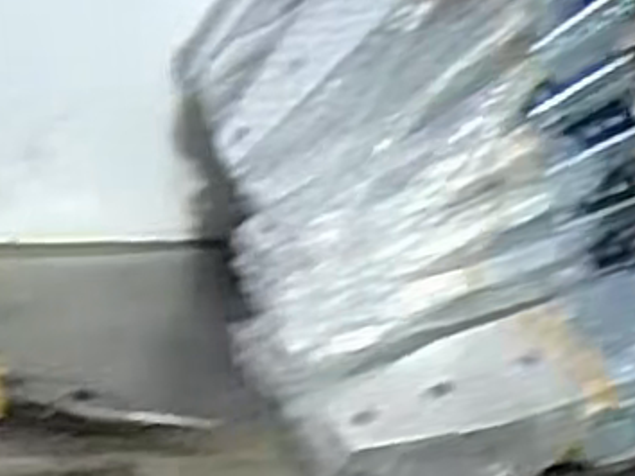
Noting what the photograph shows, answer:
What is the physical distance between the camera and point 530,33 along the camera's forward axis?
0.51 m

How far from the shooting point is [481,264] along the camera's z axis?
552 mm

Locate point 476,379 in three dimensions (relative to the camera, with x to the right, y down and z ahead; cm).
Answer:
(6.5, 5.8, 51.7)

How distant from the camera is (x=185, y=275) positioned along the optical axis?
2.079 ft

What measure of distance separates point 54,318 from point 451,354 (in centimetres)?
18.9

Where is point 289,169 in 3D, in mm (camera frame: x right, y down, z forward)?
(-12, -28, 522)

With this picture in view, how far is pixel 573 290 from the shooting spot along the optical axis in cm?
56.3

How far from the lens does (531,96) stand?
52.7 centimetres

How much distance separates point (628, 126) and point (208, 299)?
21.0 cm

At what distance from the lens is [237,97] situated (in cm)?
55.4

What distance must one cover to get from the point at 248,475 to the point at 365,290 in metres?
0.09

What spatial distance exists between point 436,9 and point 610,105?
9.6 cm

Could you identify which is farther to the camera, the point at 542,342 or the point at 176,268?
the point at 176,268

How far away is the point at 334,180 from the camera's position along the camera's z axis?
0.51m

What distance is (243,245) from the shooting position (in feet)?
1.85

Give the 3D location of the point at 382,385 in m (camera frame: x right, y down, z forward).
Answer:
(0.027, 0.062, 0.525)

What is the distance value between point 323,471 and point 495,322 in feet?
0.35

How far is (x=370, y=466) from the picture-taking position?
49.3 centimetres

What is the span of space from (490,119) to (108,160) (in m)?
0.22
